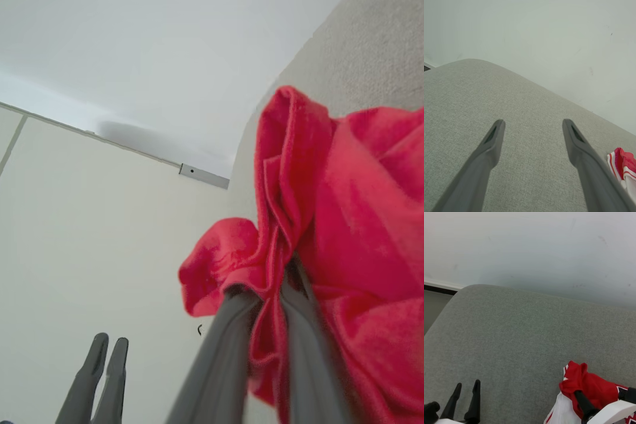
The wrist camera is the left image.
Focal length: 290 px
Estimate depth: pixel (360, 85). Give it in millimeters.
In this image, the depth of pixel (360, 85) is roughly 190 mm.
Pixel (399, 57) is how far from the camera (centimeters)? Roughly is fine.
The camera sees pixel (399, 57) at a depth of 16 cm.
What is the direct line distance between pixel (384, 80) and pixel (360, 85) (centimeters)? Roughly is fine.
From pixel (384, 80) to pixel (360, 85) it is 3 cm.
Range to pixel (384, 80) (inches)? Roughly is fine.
From the viewpoint of this photo, pixel (384, 80) is 6 in away.
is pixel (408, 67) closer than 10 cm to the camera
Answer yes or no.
No.
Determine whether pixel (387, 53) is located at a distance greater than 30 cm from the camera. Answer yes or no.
No.
